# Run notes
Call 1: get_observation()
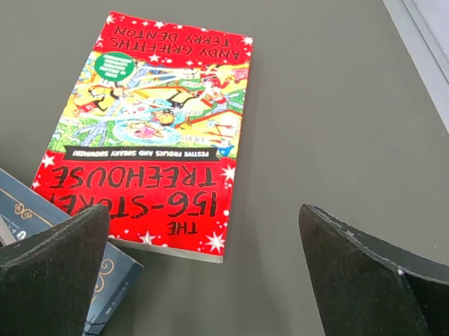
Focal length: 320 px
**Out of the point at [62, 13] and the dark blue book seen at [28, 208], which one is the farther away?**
The point at [62, 13].

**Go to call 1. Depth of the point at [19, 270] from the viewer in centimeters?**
7.7 cm or so.

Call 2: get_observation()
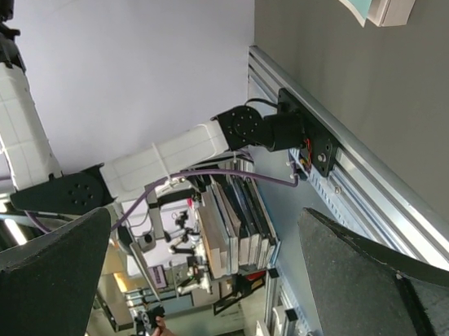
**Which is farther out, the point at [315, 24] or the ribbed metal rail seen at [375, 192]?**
The point at [315, 24] is further away.

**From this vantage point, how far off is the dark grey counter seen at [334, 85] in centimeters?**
The dark grey counter seen at [334, 85] sits about 44.0 cm away.

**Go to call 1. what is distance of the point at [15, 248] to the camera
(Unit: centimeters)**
It's roughly 9.0 cm from the lens.

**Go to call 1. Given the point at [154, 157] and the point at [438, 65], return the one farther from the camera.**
The farther one is the point at [438, 65].

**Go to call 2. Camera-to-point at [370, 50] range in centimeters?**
Roughly 35.5 cm from the viewpoint.

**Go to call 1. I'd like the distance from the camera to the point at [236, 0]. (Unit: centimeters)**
Looks like 34.7 cm.

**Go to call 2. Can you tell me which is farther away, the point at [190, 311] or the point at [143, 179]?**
The point at [190, 311] is further.

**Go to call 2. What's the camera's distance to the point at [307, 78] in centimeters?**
I'd say 51.3 cm.

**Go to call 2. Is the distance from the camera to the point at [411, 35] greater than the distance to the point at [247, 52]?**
No

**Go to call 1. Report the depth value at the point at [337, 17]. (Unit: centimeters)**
Looks like 34.7 cm.

